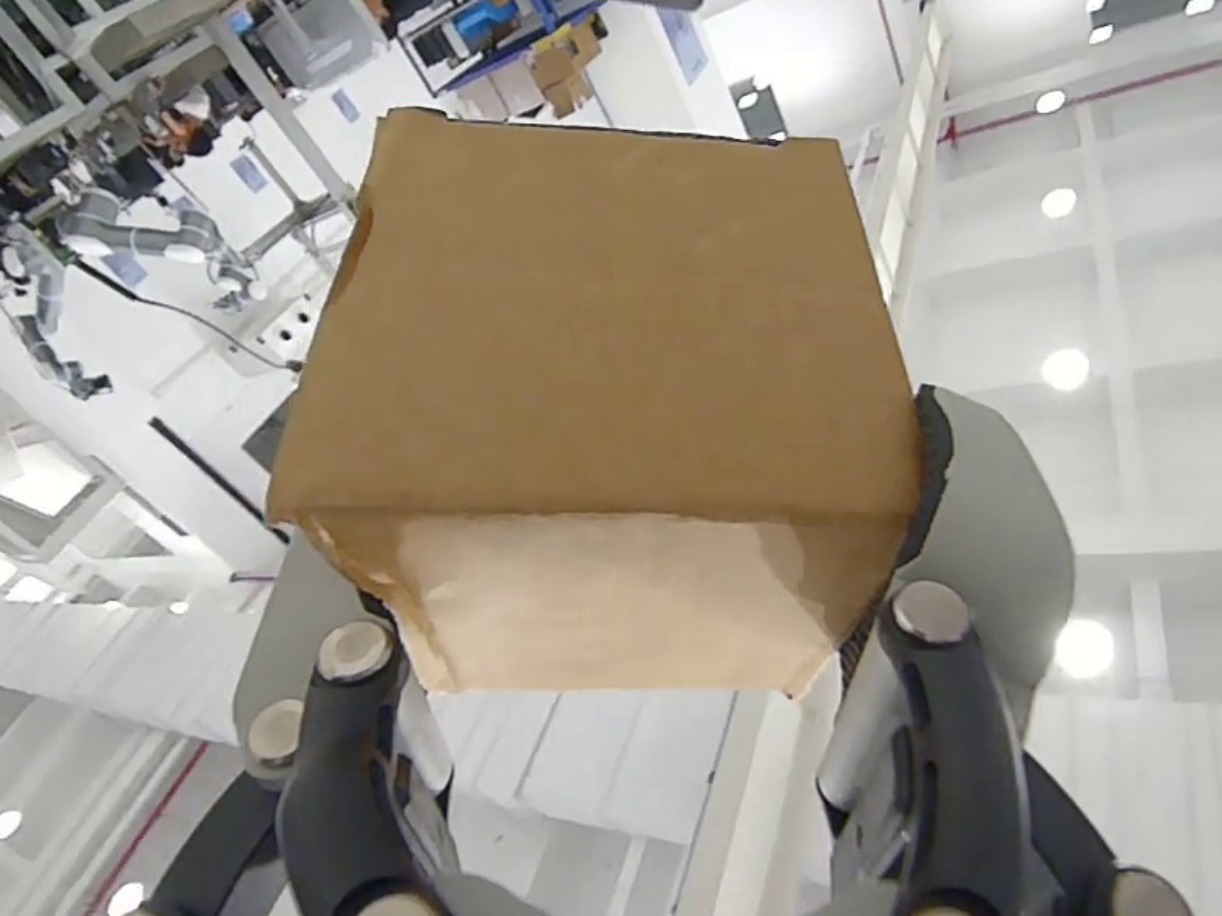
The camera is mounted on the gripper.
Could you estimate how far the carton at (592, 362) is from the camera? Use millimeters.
99 mm
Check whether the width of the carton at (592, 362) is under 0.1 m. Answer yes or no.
yes
